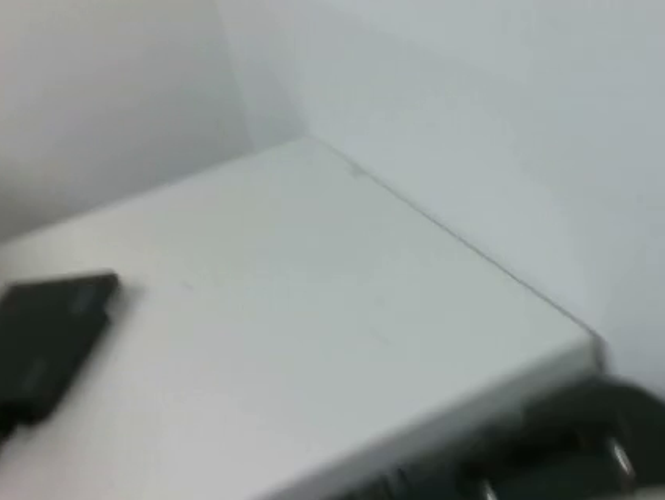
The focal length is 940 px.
- Verify: point (145, 132) has smaller depth from the camera than point (428, 275).
= nope
